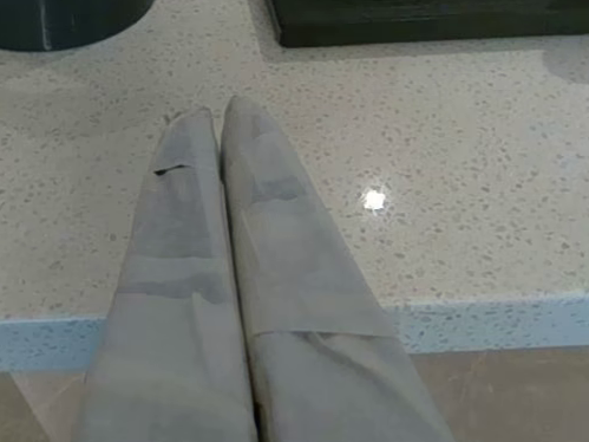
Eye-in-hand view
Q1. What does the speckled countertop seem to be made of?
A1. It seems to be made of polished stone or a stone-like material such as quartz.

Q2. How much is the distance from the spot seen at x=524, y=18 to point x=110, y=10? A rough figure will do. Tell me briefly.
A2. About 239 mm, straight-line.

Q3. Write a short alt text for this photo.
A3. Two grey, wrapped gripper fingers reach over a pale speckled countertop with dark objects at its far side.

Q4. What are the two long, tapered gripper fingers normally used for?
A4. Grasping and holding objects

